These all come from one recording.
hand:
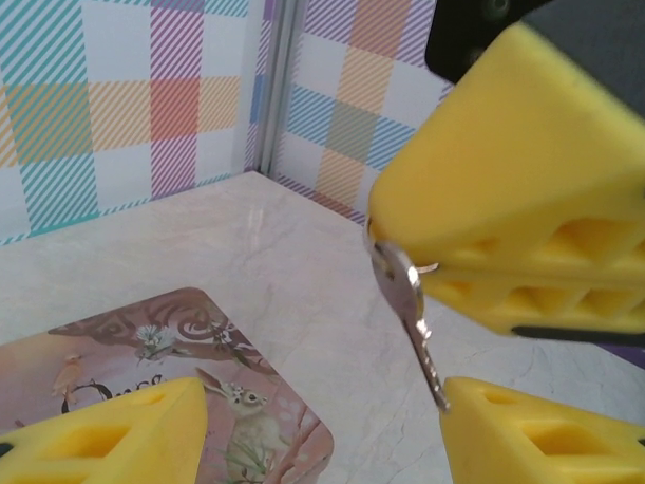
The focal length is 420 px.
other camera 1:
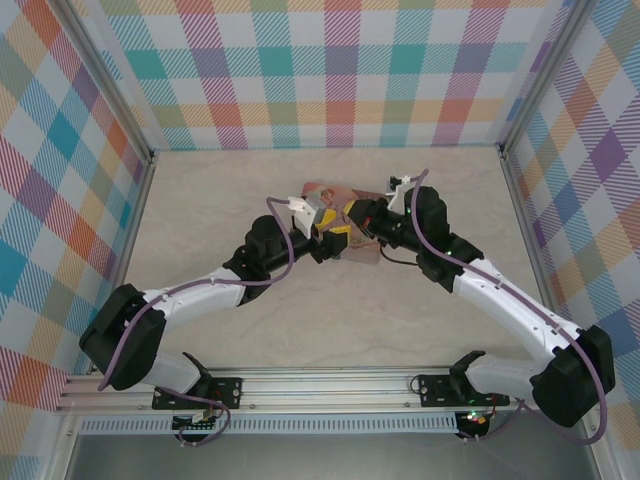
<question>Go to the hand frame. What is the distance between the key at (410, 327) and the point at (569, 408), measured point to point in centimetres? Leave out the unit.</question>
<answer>3.3</answer>
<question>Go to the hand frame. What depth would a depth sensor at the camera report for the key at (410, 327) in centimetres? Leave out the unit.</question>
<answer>7.0</answer>
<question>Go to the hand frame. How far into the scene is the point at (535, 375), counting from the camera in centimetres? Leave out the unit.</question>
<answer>47.1</answer>
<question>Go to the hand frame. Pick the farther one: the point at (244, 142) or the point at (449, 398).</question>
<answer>point at (244, 142)</answer>
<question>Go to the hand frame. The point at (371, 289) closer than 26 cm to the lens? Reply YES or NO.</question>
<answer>NO</answer>
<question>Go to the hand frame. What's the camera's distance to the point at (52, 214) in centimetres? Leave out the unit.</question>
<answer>51.7</answer>
